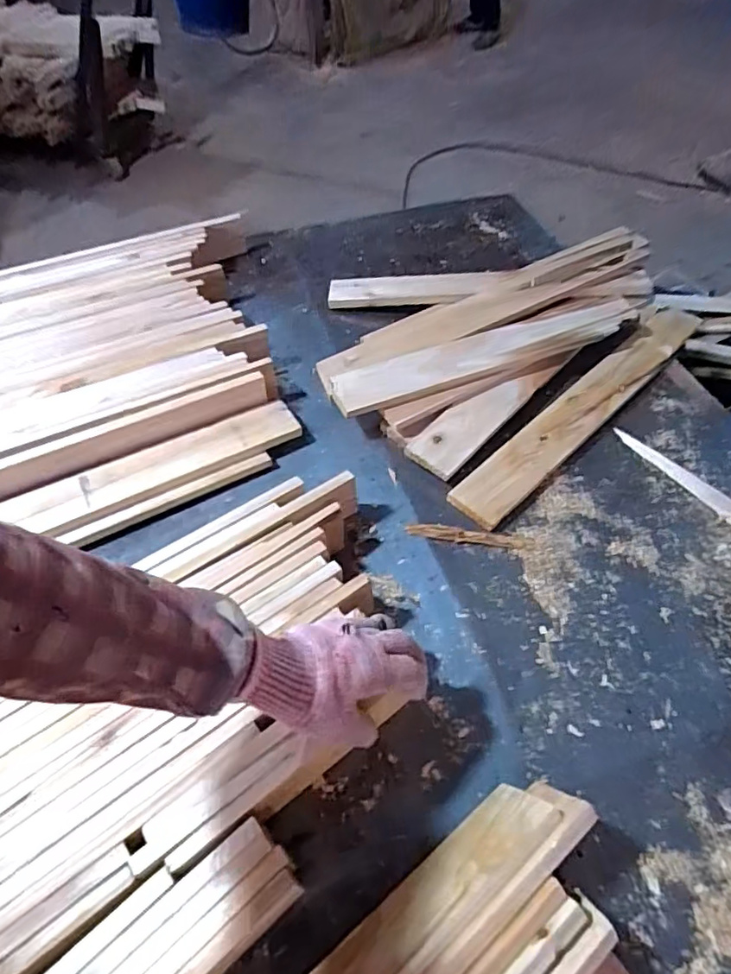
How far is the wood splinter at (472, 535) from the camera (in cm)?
66.9
